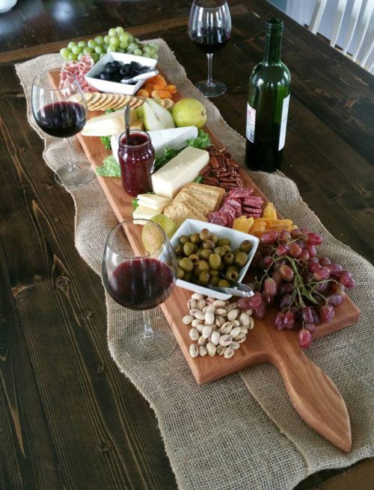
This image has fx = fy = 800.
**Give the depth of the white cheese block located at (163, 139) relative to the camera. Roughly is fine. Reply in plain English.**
Measured from the camera, the white cheese block located at (163, 139) is 1.4 m away.

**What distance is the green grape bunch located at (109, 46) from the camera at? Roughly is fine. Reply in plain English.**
The distance from the camera to the green grape bunch located at (109, 46) is 1.6 m.

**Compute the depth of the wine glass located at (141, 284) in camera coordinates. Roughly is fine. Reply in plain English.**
The z-distance from the camera to the wine glass located at (141, 284) is 1.0 m.

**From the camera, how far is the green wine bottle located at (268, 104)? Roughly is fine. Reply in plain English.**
The camera sees the green wine bottle located at (268, 104) at a depth of 1.3 m.

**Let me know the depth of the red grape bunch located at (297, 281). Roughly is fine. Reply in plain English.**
The camera sees the red grape bunch located at (297, 281) at a depth of 1.1 m.

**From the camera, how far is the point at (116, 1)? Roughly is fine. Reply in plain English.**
The point at (116, 1) lies at roughly 2.1 m from the camera.

